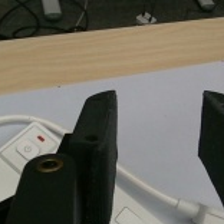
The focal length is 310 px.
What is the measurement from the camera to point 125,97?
0.328 metres

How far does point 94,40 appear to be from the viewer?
1.315 feet

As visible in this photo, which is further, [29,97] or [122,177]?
[29,97]

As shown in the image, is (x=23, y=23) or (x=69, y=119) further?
(x=23, y=23)

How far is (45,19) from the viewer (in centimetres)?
130.9

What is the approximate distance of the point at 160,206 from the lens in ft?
0.866

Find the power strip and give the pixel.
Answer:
(12, 164)

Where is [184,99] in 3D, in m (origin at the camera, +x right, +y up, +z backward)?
(0.079, 0.013, -0.334)

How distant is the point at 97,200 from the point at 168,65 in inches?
12.91

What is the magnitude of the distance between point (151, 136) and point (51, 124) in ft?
0.314

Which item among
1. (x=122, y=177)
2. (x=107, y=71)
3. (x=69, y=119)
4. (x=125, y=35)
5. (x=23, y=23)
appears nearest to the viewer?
(x=122, y=177)

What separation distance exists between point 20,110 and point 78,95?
0.057m

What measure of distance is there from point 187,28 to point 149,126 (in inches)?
7.79

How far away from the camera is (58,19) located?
4.321ft

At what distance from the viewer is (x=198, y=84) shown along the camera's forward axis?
35.0 cm

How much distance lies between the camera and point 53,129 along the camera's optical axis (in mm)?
290

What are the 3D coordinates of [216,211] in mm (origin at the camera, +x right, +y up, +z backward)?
(78, -75, -228)

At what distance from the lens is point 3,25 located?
126.6 cm
